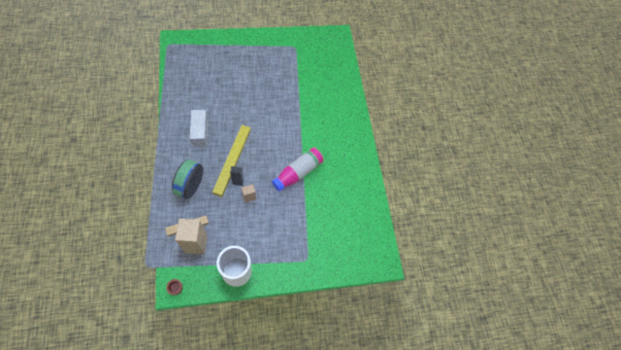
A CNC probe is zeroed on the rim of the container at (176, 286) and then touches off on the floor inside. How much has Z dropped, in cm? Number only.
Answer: 1.5
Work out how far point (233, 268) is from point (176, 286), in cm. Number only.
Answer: 12.1
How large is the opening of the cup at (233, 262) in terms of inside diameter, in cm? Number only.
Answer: 5.6
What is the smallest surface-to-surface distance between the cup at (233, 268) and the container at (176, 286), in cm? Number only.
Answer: 8.2
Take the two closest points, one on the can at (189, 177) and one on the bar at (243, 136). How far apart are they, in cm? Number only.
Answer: 3.6
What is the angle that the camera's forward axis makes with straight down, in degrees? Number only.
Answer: 24
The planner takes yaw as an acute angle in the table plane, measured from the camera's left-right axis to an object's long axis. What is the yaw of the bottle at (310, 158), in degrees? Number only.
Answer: 41
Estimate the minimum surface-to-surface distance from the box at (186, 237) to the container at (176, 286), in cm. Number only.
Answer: 5.8
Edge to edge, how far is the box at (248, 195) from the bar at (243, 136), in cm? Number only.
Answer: 4.1
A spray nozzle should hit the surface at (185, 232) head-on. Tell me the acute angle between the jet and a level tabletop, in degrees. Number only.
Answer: 90
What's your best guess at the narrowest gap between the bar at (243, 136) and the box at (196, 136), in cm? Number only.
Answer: 6.0
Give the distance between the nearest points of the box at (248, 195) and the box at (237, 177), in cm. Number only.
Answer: 2.2
